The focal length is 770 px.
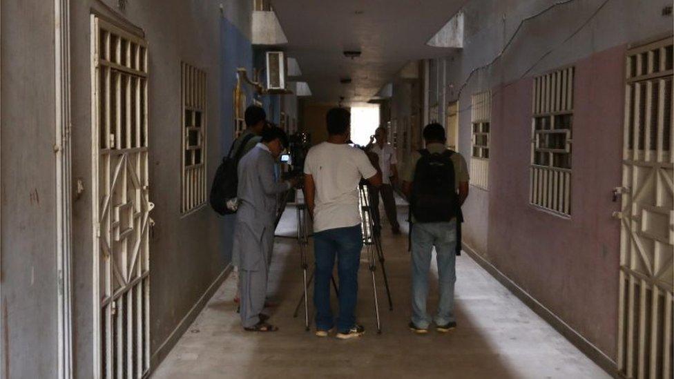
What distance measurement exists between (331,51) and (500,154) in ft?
14.7

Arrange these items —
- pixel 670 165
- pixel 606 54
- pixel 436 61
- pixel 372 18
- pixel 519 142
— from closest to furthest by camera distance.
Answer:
pixel 670 165 → pixel 606 54 → pixel 519 142 → pixel 372 18 → pixel 436 61

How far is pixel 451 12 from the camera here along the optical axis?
7527mm

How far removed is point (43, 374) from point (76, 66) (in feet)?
3.90

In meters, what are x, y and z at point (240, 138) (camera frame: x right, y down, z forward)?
(-0.69, -0.37, 5.50)

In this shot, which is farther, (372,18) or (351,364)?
(372,18)

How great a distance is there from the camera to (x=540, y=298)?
582cm

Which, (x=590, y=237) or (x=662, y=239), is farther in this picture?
(x=590, y=237)

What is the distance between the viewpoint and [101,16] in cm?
332

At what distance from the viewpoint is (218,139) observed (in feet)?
22.5

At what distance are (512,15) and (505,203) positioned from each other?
1.70 metres

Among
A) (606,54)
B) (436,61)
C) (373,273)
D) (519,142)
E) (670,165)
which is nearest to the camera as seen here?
(670,165)

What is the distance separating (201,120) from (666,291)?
3.68 meters

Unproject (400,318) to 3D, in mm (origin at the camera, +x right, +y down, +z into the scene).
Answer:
(471, 962, 5727)

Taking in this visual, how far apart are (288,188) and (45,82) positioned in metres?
2.73

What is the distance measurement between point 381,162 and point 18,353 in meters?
8.48

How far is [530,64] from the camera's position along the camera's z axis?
6.23m

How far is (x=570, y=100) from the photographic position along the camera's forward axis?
5293 mm

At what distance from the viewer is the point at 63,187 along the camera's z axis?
282cm

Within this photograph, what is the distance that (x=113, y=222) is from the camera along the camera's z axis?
3.53 m

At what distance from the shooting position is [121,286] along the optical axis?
364 cm

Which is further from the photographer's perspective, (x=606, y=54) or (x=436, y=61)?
(x=436, y=61)

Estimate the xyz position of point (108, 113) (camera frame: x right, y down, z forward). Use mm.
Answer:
(-1021, -340, 3438)
